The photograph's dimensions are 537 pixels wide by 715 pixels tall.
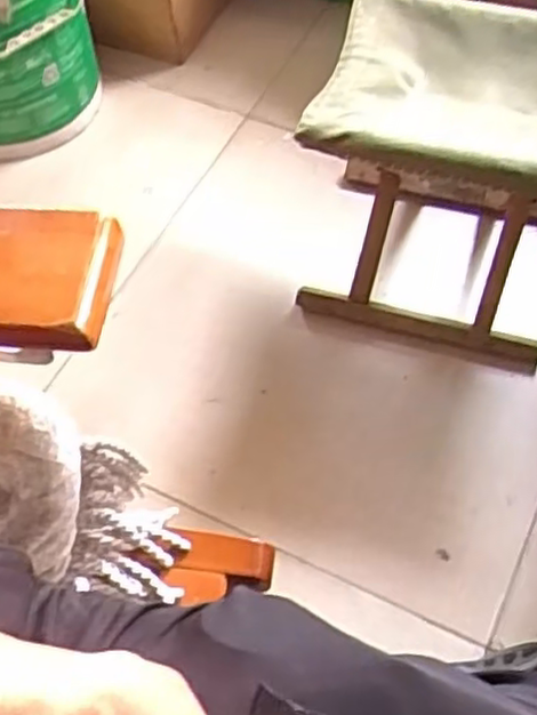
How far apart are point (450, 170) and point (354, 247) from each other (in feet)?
1.120

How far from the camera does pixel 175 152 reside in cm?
116.5

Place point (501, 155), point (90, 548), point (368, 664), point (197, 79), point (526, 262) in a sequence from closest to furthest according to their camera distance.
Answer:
1. point (368, 664)
2. point (90, 548)
3. point (501, 155)
4. point (526, 262)
5. point (197, 79)

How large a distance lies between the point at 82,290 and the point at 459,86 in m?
0.652

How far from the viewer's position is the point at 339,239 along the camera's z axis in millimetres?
1133

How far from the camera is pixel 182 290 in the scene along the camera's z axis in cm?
106.2

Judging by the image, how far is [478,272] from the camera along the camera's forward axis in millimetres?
1082

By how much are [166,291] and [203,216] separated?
19.7 centimetres

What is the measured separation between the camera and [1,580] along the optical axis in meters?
0.316

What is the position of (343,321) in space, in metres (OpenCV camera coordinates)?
(0.094, -0.045, 1.014)

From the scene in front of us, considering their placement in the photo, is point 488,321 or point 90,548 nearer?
point 90,548

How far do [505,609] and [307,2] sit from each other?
1007 millimetres

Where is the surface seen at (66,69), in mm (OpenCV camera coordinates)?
(-290, -414, 1196)

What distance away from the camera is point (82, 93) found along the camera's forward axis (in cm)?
124.2

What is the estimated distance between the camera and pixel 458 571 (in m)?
0.846

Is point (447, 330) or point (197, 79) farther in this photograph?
point (197, 79)

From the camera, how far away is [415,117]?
831 millimetres

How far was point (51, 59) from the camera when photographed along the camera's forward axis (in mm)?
1136

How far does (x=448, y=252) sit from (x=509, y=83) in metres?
0.270

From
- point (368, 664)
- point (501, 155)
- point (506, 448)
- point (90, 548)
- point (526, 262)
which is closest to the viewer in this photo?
point (368, 664)

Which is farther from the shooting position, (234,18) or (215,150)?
(234,18)

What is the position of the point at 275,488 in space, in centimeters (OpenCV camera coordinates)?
(0.9, 15.1, 91.8)

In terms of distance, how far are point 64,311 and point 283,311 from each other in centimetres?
68.7
